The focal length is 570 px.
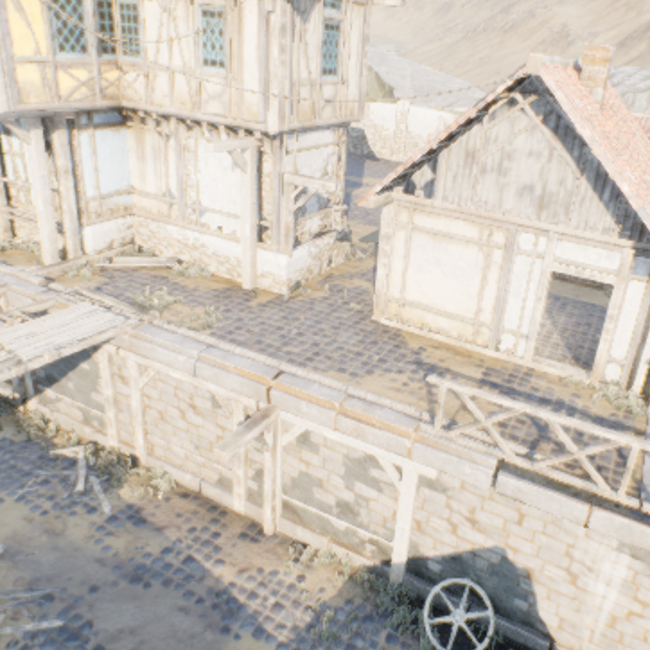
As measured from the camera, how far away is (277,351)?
1206 cm

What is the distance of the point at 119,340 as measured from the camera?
12.6 m

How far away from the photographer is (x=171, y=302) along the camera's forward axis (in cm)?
1378

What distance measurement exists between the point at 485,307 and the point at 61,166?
1053 centimetres

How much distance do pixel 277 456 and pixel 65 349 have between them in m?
4.48

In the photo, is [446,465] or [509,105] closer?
[446,465]

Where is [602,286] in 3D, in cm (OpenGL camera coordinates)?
(803, 113, -1572)

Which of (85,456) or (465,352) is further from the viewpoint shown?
(85,456)

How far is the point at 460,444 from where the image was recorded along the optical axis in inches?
365

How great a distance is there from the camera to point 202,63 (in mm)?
12832

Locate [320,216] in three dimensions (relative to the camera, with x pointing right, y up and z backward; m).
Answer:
(-0.06, 2.99, -15.54)

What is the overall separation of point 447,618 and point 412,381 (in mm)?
4088

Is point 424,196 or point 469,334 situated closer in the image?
point 424,196

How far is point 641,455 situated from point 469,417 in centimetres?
294

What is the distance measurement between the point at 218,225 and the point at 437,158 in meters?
6.44

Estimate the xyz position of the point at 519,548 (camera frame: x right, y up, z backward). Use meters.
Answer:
(3.20, -3.61, -9.32)

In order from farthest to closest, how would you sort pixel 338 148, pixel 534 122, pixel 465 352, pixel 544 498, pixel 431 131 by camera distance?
pixel 431 131 > pixel 338 148 > pixel 465 352 > pixel 534 122 > pixel 544 498

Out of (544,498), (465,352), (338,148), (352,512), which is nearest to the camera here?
(544,498)

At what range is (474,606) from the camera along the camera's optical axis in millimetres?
10240

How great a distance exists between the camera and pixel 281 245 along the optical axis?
563 inches

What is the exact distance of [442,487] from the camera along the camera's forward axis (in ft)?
31.8

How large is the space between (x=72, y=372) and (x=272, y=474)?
19.0 ft

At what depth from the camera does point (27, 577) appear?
11.3m
